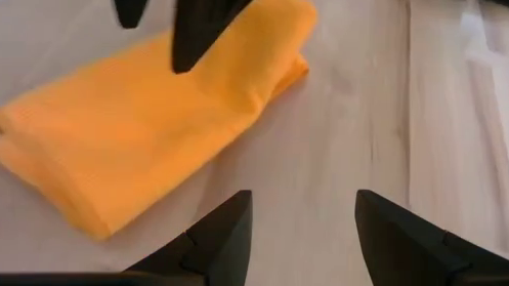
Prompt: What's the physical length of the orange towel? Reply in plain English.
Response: My estimate is 0.207 meters.

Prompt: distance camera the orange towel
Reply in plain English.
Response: Its depth is about 0.192 meters.

